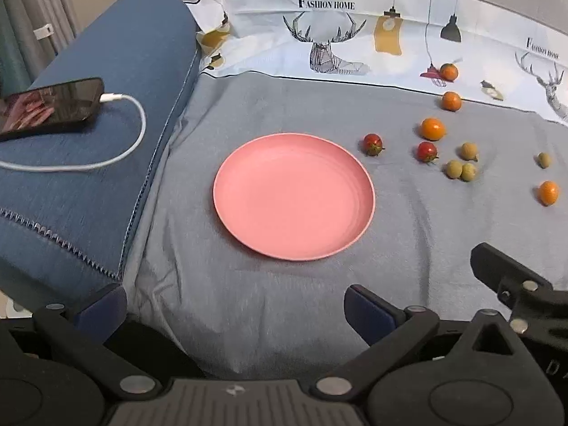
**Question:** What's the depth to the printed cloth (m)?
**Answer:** 0.629m.

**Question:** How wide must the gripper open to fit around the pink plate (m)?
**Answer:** 0.199m.

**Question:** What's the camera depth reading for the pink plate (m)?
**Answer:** 0.416m.

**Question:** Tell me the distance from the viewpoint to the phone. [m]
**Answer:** 0.302m.

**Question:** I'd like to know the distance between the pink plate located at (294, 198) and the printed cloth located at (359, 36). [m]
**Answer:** 0.461m.

